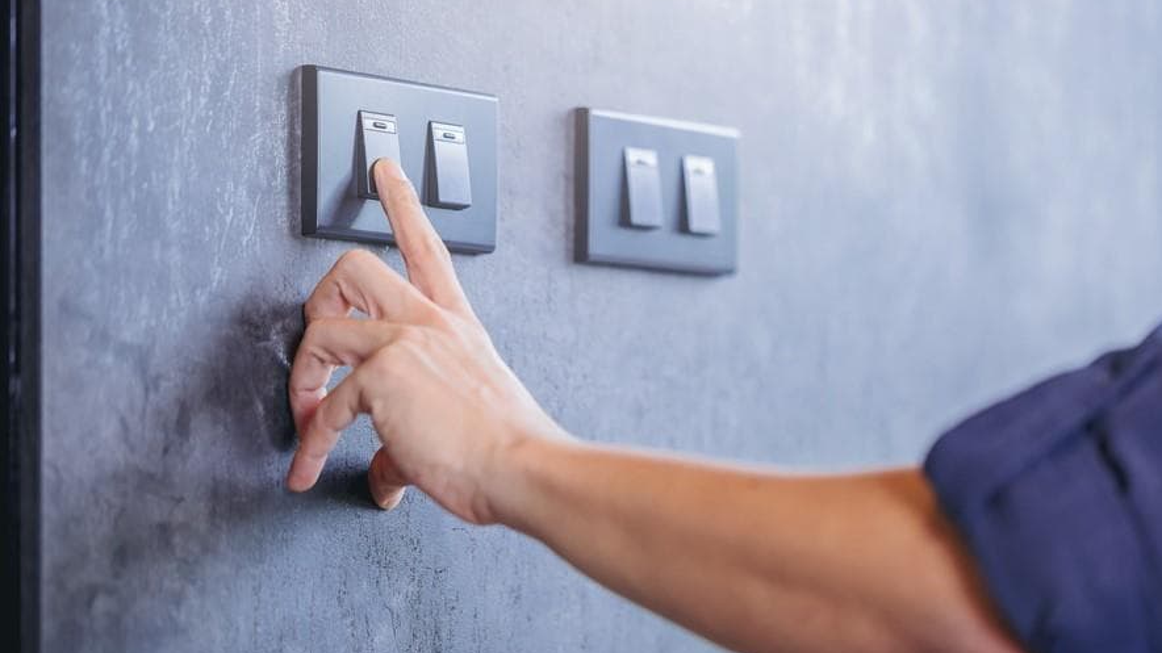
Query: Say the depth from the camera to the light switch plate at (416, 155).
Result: About 130 cm.
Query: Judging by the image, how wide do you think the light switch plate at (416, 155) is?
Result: About 10 cm.
